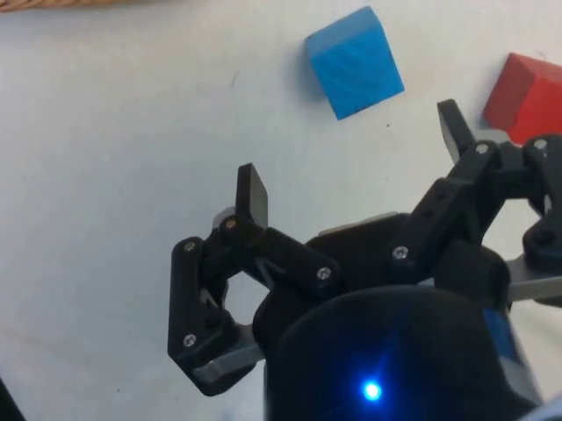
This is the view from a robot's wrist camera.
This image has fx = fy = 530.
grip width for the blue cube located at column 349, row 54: 5 cm
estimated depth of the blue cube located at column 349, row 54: 34 cm
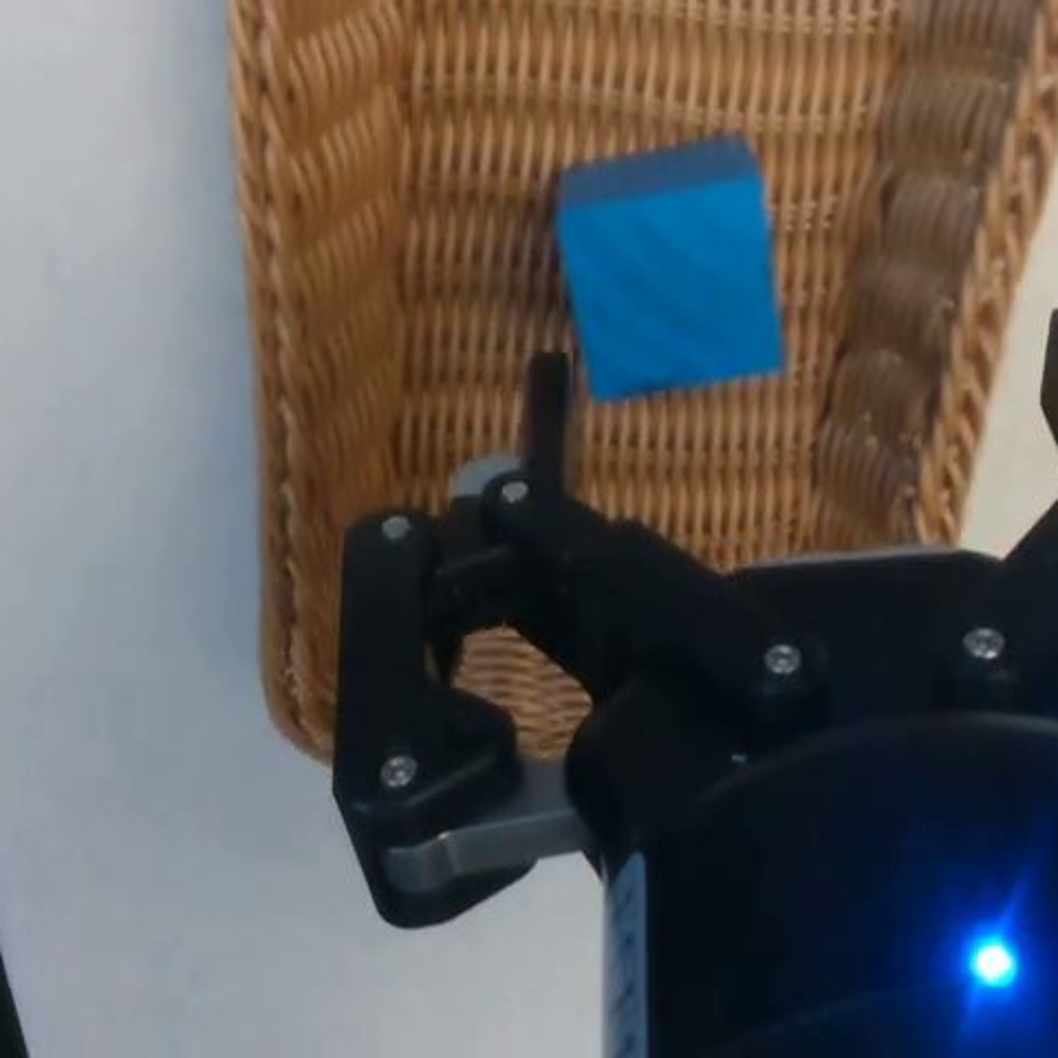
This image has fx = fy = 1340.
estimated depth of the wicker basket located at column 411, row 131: 36 cm
